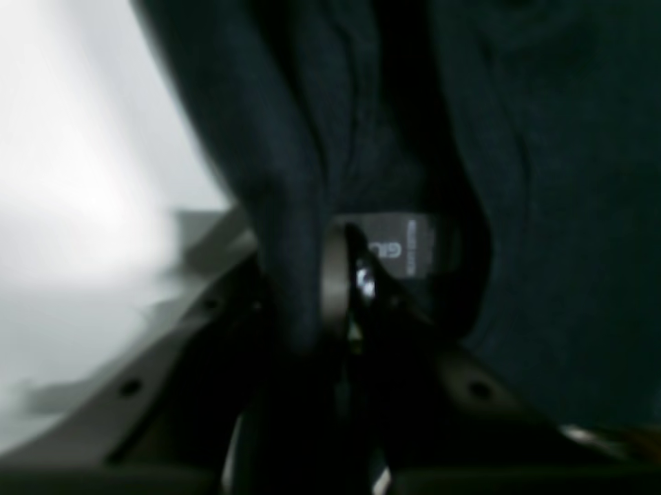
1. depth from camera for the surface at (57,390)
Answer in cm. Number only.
11.3
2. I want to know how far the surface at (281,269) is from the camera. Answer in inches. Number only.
3.6
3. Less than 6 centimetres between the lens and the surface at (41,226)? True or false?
false
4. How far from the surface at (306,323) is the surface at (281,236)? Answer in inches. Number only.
0.9
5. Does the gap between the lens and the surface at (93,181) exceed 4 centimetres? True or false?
true
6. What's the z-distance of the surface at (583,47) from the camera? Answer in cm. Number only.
14.1
